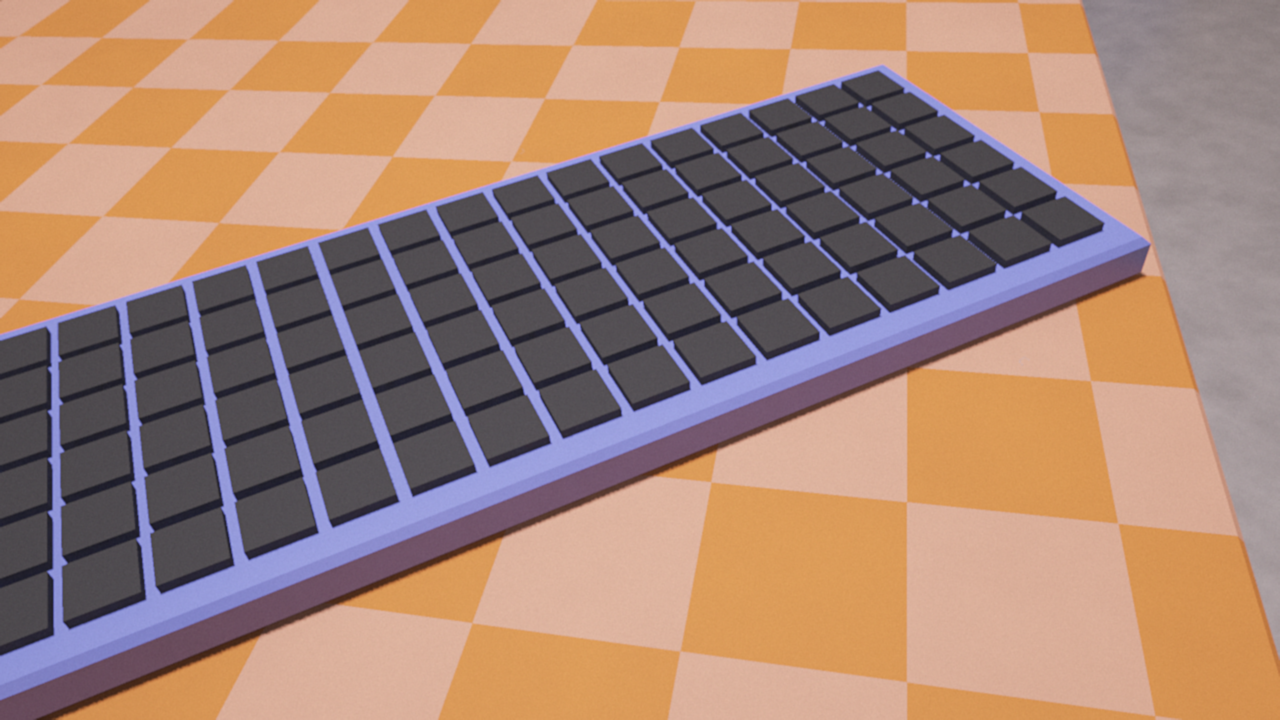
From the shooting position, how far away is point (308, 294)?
0.932ft

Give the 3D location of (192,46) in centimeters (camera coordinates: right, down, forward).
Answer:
(-20.9, -14.7, 45.8)

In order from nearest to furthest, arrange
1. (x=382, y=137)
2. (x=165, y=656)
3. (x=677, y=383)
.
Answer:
1. (x=165, y=656)
2. (x=677, y=383)
3. (x=382, y=137)

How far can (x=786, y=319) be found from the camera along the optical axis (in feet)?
0.854

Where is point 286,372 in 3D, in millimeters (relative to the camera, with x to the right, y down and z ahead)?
(-95, 3, 264)

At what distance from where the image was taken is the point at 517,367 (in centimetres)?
25.9

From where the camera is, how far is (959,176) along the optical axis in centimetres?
30.3

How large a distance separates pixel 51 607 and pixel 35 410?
6.9 cm

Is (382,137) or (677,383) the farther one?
(382,137)

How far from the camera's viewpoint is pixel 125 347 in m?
0.277

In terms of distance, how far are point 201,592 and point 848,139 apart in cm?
23.4

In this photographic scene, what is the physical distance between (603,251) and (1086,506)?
0.481ft

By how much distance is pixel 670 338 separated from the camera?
26.1 cm

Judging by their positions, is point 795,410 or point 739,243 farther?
point 739,243

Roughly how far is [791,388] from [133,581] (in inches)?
6.25

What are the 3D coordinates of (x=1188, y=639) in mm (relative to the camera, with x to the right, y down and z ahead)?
(114, 58, 203)

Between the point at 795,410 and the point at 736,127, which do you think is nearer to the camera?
the point at 795,410

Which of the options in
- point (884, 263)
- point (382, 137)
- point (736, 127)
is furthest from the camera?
point (382, 137)

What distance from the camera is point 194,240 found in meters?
0.340

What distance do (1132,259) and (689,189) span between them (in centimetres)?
13.2

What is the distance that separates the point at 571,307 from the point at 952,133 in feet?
0.474

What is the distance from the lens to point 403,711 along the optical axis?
20.5cm

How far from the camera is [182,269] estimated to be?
32.7cm
